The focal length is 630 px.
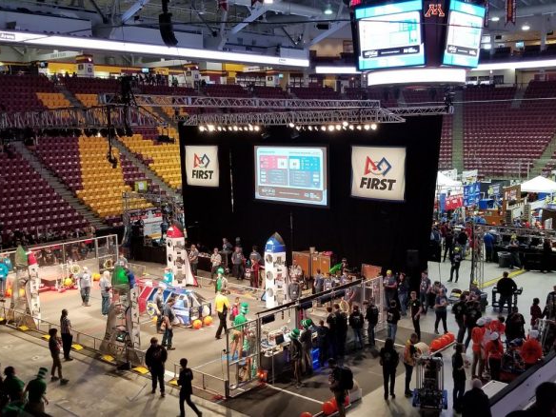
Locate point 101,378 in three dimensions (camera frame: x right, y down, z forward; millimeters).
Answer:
(-3465, 3335, 12343)

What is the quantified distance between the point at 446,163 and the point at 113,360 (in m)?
28.8

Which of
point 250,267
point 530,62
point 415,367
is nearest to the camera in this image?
point 415,367

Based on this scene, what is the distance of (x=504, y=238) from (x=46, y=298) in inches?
584

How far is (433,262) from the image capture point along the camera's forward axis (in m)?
21.4

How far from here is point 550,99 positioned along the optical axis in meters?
39.3

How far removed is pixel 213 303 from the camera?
1716cm

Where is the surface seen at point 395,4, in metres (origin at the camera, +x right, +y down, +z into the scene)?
(3.31, -5.75, 17.62)

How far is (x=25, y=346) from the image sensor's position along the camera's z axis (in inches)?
560

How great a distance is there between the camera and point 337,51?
48.1m

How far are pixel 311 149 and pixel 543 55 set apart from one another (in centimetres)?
2464

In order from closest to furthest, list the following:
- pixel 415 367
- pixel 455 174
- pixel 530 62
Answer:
1. pixel 415 367
2. pixel 455 174
3. pixel 530 62

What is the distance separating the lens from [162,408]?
35.6ft

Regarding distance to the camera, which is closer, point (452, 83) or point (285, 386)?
point (285, 386)

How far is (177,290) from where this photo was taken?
15.4m

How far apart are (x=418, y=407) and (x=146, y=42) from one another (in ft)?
79.5

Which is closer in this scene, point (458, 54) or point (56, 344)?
point (56, 344)

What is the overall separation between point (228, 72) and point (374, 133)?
33337 millimetres

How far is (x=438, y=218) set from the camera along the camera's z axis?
22814mm

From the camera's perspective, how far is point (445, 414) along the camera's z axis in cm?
1018

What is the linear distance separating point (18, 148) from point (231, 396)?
2025cm

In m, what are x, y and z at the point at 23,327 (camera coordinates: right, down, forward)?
(-6.28, 2.93, 15.54)

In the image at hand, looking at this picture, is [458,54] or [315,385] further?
[458,54]
